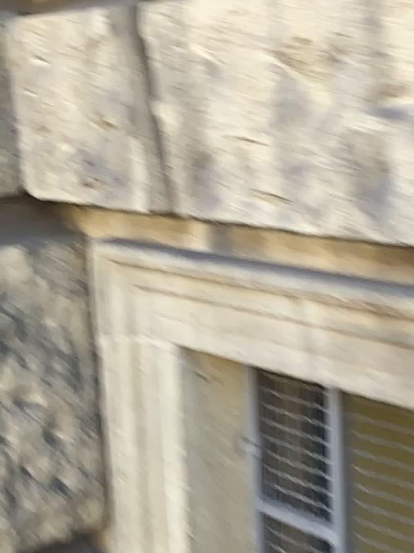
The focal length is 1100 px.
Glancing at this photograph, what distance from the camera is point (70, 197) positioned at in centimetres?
149

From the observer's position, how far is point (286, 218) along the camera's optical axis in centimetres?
111

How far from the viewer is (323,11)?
3.39 ft

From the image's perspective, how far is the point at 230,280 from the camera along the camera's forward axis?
131cm

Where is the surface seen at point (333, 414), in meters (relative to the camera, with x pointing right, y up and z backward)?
(0.16, -0.17, -1.37)

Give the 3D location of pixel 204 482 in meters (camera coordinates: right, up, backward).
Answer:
(0.00, -0.29, -1.56)

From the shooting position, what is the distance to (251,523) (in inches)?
62.8

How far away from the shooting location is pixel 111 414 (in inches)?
62.0

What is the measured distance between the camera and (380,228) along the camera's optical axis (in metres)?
1.00

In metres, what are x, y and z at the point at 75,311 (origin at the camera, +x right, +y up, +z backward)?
(-0.19, -0.05, -1.59)

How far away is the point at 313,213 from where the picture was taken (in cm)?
108

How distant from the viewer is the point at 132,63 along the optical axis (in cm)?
131
